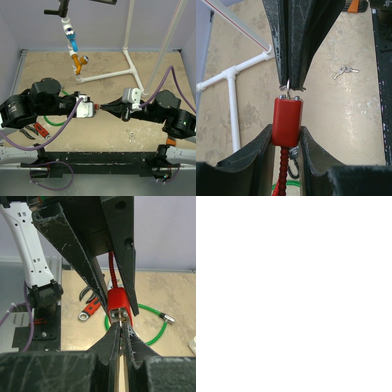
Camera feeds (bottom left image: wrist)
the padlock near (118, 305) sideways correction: 0.3cm left
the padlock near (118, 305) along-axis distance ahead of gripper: 1.4cm
